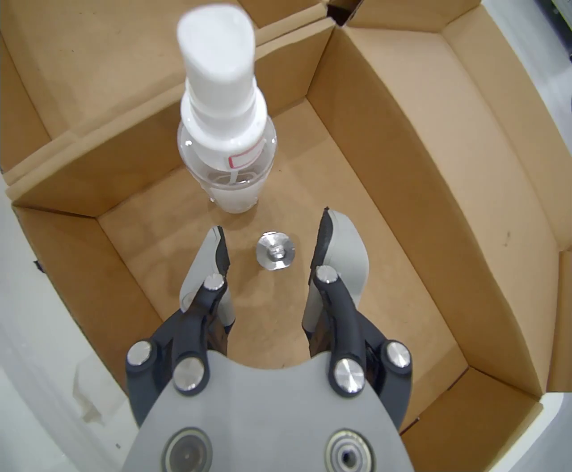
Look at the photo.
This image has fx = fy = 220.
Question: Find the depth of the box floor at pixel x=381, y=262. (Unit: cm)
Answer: Estimated at 19.1 cm.

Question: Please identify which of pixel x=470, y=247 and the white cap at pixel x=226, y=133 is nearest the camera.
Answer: That's the white cap at pixel x=226, y=133.

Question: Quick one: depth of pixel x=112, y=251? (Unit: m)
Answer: Somewhere near 0.157 m.

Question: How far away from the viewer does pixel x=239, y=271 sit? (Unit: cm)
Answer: Roughly 17.3 cm.

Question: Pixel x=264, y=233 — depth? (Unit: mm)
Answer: 177 mm from the camera.

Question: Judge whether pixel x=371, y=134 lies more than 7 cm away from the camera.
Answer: Yes.

